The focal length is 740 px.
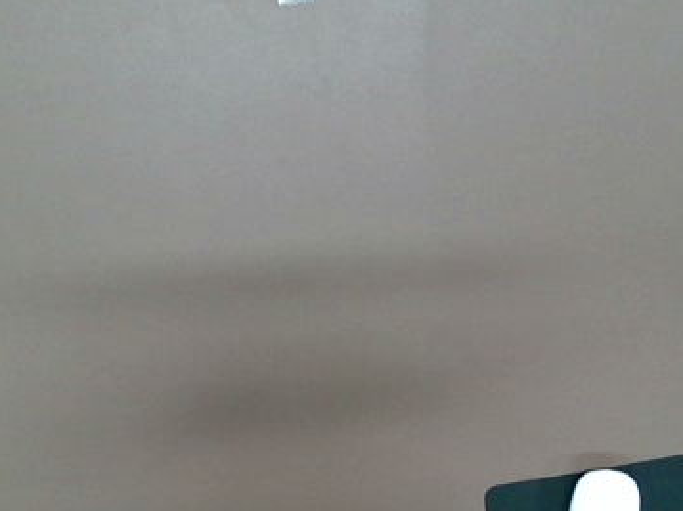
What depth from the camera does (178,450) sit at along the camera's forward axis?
59.0 centimetres

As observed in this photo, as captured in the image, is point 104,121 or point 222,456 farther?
point 222,456

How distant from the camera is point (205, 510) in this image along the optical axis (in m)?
0.60

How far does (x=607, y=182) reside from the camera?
1.854ft

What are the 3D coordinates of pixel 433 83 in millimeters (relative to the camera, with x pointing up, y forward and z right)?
(122, 545, 66)

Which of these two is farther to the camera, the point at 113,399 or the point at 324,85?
the point at 113,399

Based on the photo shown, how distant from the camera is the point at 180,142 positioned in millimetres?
544

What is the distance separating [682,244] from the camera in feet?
1.89

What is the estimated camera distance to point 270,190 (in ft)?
1.82

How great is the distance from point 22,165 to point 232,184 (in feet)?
0.50

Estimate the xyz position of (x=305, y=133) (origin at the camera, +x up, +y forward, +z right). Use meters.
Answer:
(0.088, 0.548, -0.026)

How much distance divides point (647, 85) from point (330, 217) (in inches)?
9.86

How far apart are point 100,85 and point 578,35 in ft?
1.12

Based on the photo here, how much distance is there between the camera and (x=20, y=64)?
529 mm

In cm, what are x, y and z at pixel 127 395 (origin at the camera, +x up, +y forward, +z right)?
(-11.1, 57.9, -17.0)

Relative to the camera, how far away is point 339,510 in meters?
0.61

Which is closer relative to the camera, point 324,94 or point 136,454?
point 324,94

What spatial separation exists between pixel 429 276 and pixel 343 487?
0.626ft

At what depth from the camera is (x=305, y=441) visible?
1.950 feet

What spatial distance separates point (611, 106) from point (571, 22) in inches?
2.64

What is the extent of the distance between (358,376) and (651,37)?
0.33 m
